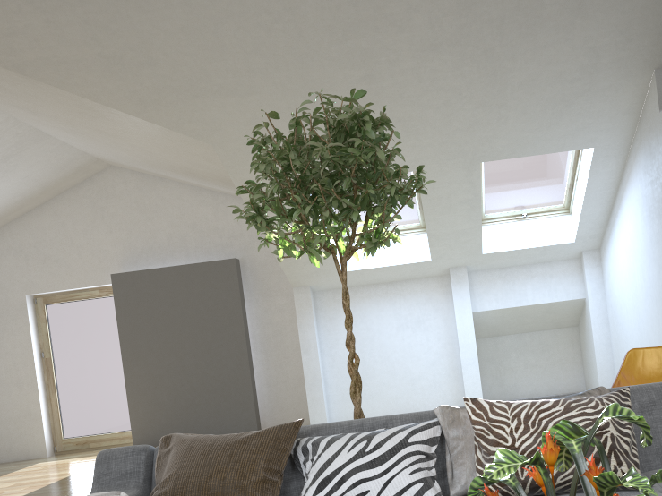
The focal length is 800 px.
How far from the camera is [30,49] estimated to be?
5.97 m

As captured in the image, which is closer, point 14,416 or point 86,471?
point 86,471

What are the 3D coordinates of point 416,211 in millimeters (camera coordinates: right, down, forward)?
(951, -399, 8846)

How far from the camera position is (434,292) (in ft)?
30.8

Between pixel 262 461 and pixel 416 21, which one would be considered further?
pixel 416 21

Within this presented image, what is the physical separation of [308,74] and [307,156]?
3.08 metres

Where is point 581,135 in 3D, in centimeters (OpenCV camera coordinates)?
(223, -101, 705)

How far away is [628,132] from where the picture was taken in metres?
7.03

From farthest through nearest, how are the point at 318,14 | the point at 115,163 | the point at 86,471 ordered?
the point at 115,163, the point at 86,471, the point at 318,14

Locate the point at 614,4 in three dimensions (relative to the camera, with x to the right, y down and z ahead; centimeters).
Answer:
(201, -173, 569)

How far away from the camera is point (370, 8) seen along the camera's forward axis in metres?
5.69

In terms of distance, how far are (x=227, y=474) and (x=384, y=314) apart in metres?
6.87

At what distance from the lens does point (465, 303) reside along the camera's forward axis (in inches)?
361

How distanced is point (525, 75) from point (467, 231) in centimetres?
246

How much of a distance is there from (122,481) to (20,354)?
28.6ft

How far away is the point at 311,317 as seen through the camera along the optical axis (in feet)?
30.9

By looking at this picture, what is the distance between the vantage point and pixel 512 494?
7.69ft

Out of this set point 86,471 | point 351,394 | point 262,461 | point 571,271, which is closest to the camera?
point 262,461

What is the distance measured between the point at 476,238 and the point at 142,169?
174 inches

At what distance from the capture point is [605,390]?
2.70 meters

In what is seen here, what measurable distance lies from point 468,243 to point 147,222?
446 centimetres

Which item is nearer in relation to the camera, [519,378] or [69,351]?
[519,378]

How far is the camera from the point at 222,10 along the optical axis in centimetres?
569
